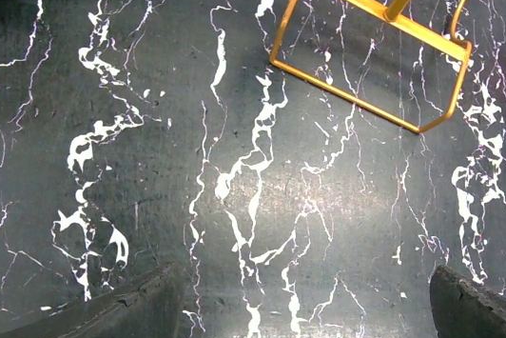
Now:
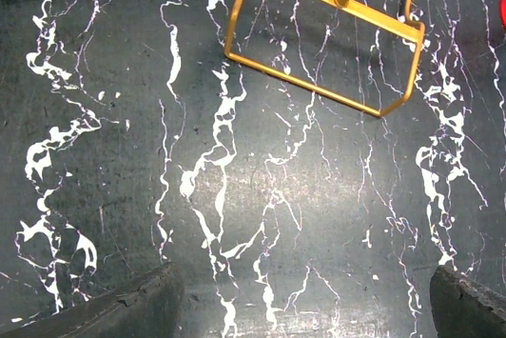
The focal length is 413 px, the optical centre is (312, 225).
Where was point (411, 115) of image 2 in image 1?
[449, 134]
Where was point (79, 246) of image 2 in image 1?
[112, 239]
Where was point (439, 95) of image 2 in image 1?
[480, 116]
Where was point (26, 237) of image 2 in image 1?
[62, 227]
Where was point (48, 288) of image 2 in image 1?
[79, 279]
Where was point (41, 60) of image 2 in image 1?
[92, 55]
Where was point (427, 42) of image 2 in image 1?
[471, 62]
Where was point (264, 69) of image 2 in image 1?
[307, 77]
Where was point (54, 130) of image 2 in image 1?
[98, 124]
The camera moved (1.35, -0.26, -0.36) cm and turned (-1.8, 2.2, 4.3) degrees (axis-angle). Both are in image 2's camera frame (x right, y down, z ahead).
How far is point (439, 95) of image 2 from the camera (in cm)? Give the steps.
Same point in image 1: (480, 116)
Lens distortion: small
Without the rotation = (480, 116) rotated by (1.8, -2.2, -4.3) degrees = (454, 92)
Shift in x = 454 - 439 = 15 px
Pixels from centre = 454 - 312 = 142 px
Depth = (focal length · move right - pixels from centre · move ahead) / shift = (413 · 1.35 - 142 · (-0.36)) / 15 = (557.55 - (-51.12)) / 15 = 608.67 / 15 = 40.6 cm
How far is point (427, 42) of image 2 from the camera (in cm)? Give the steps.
Same point in image 1: (471, 62)
Lens distortion: small
Without the rotation = (471, 62) rotated by (1.8, -2.2, -4.3) degrees = (442, 38)
Shift in x = 442 - 427 = 15 px
Pixels from centre = 442 - 312 = 130 px
Depth = (focal length · move right - pixels from centre · move ahead) / shift = (413 · 1.35 - 130 · (-0.36)) / 15 = (557.55 - (-46.8)) / 15 = 604.35 / 15 = 40.3 cm
